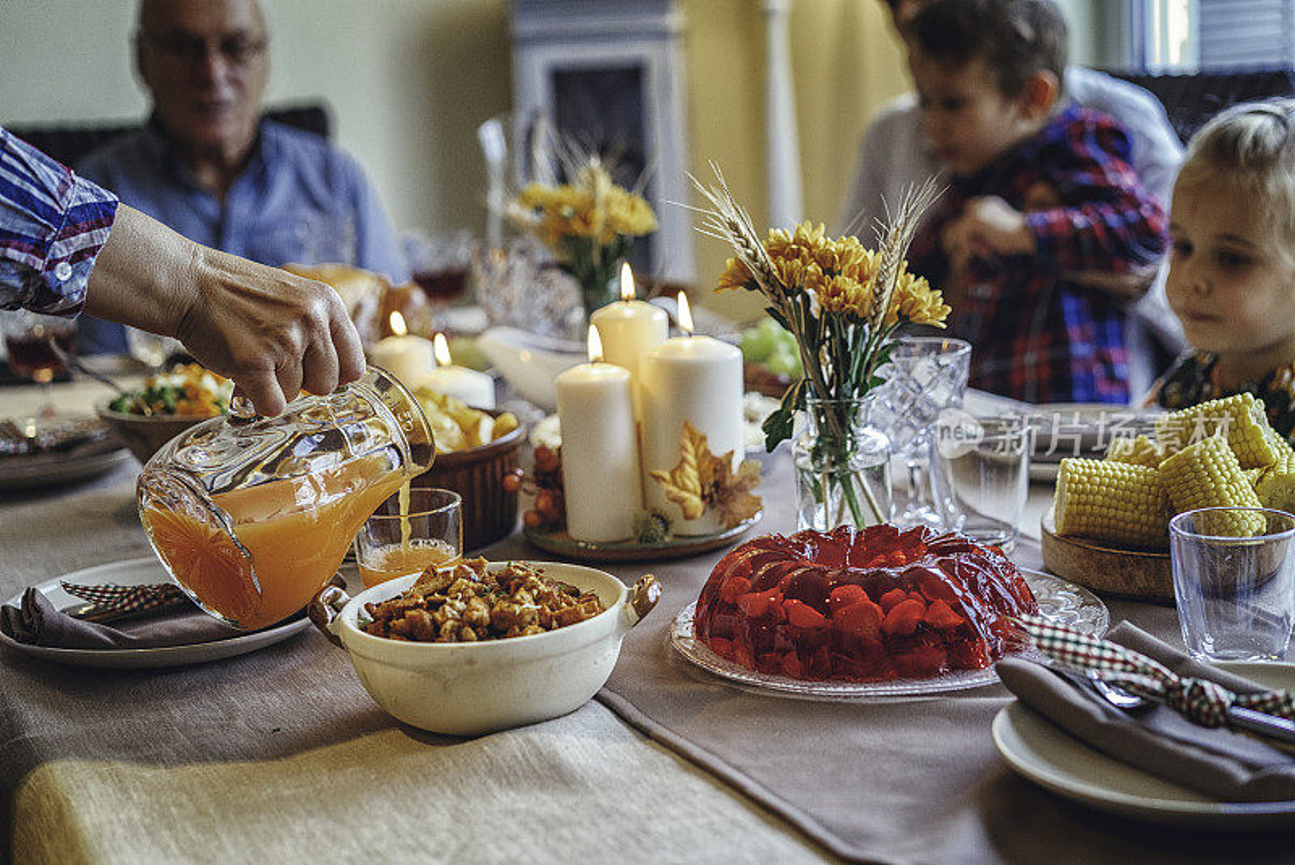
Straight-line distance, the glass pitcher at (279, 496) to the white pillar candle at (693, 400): 40 centimeters.
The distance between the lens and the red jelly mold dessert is 129 centimeters.
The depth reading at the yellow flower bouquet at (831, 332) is 149 centimeters.
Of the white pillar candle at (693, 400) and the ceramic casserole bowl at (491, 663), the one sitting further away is the white pillar candle.
